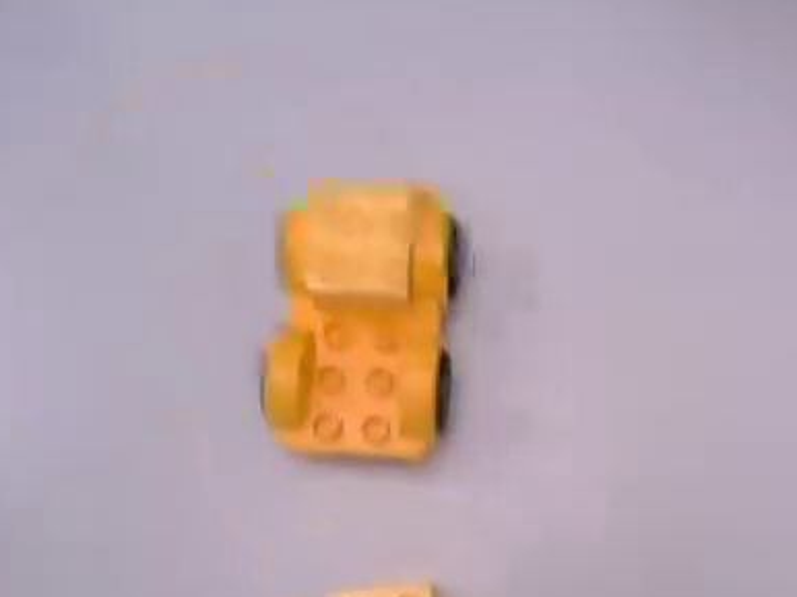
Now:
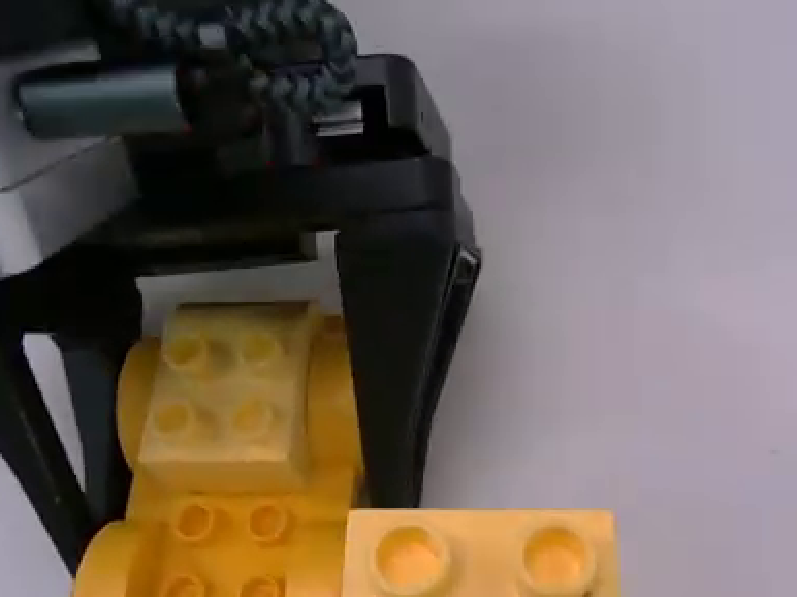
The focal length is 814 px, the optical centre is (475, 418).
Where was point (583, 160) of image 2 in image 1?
[620, 90]
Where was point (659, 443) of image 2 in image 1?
[637, 320]
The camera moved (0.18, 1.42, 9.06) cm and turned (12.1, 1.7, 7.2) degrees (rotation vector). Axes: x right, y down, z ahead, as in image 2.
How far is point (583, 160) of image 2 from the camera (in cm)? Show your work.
Match in image 1: (620, 90)
Lens distortion: small
Without the rotation = (620, 90) rotated by (-12.1, -1.7, -7.2) degrees = (558, 264)
Shift in y = 264 - 160 = 104 px
Pixels from centre = 264 - 418 = -154 px
Depth = (focal length * move down - pixels from centre * move ahead) / shift = (814 * 1.42 - (-154) * 9.06) / 104 = (1155.88 - (-1395.24)) / 104 = 2551.12 / 104 = 24.5 cm
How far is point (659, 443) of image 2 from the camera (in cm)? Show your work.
Match in image 1: (637, 320)
Lens distortion: small
Without the rotation = (637, 320) rotated by (-12.1, -1.7, -7.2) degrees = (609, 474)
Shift in x = 609 - 659 = -50 px
Pixels from centre = 609 - 475 = 134 px
Depth = (focal length * move right - pixels from centre * move ahead) / shift = (814 * 0.18 - 134 * 9.06) / (-50) = (146.52 - 1214.04) / (-50) = -1067.52 / (-50) = 21.4 cm
